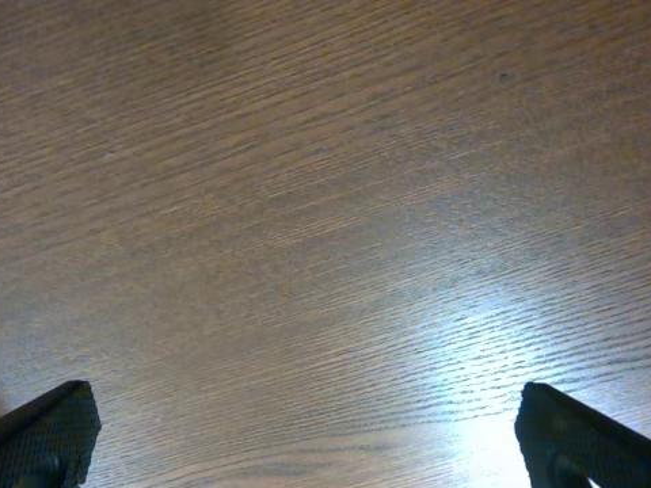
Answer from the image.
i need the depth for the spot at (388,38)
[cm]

About 19.1 cm from the camera.

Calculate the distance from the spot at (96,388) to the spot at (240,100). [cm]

Somewhere around 17.0 cm.

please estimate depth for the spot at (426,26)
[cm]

It's 19.0 cm away.

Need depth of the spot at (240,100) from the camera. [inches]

It's roughly 7.6 in from the lens.

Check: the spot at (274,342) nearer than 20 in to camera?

Yep.

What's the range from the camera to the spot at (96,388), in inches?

About 9.1 in.

